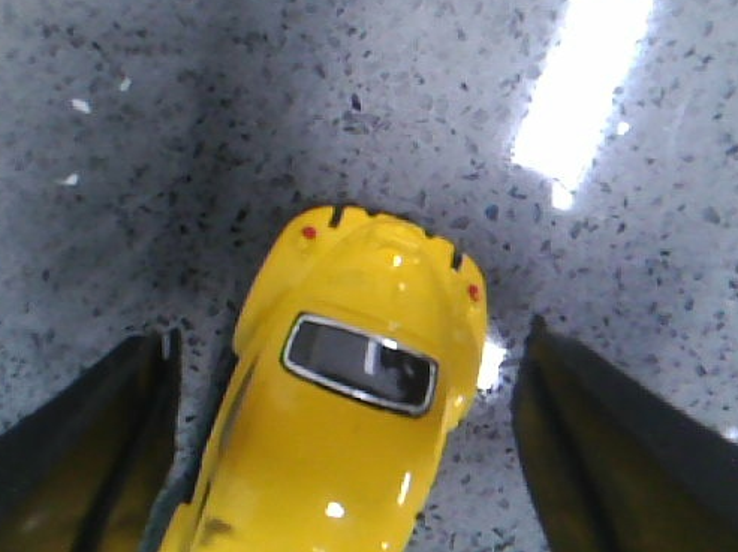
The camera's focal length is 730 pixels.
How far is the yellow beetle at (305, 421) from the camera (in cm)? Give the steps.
Actual span ≈ 3.9 cm
Edge pixels: (227, 394), (437, 467)
Span in pixels = √((437 - 227)² + (467 - 394)²) = 222 px
Distance from the camera = focal length · actual span / span in pixels = 730 · 3.9 / 222 = 12.8 cm
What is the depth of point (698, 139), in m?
0.144
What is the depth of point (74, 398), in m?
0.090
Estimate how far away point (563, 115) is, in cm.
14.5
